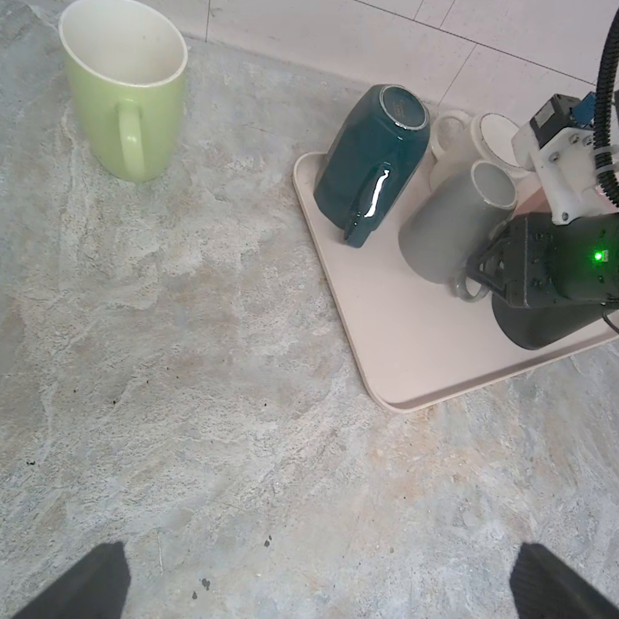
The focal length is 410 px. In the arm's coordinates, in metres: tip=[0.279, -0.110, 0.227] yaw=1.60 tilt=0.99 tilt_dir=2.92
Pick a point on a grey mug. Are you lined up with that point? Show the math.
Grey mug: at (469, 207)
Spot straight below the gripper: (208, 550)
Offset right in the image ~ 0.175 m
Offset up in the image ~ 0.244 m
Image right, in the arm's axes = (cos(yaw), sin(yaw)) = (cos(1.60), sin(1.60)) = (-0.029, 1.000)
Image up, in the arm's axes = (-sin(yaw), cos(yaw)) = (-1.000, -0.029)
Move = offset right * image right + offset up * image up = 0.175 * (-0.029, 1.000) + 0.244 * (-1.000, -0.029) = (-0.249, 0.168) m
Goal = tip + move = (0.279, -0.110) + (-0.249, 0.168) = (0.030, 0.058) m
Length of the move = sqrt((-0.249)**2 + 0.168**2) = 0.300 m
Lined up (within 0.02 m)? 0.300 >= 0.02, so no
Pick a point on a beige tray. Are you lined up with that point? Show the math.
Beige tray: at (432, 348)
Spot straight below the gripper: (208, 550)
Offset right in the image ~ 0.194 m
Offset up in the image ~ 0.164 m
Image right, in the arm's axes = (cos(yaw), sin(yaw)) = (cos(1.60), sin(1.60)) = (-0.029, 1.000)
Image up, in the arm's axes = (-sin(yaw), cos(yaw)) = (-1.000, -0.029)
Move = offset right * image right + offset up * image up = 0.194 * (-0.029, 1.000) + 0.164 * (-1.000, -0.029) = (-0.170, 0.189) m
Goal = tip + move = (0.279, -0.110) + (-0.170, 0.189) = (0.109, 0.079) m
Length of the move = sqrt((-0.170)**2 + 0.189**2) = 0.254 m
Lined up (within 0.02 m)? 0.254 >= 0.02, so no
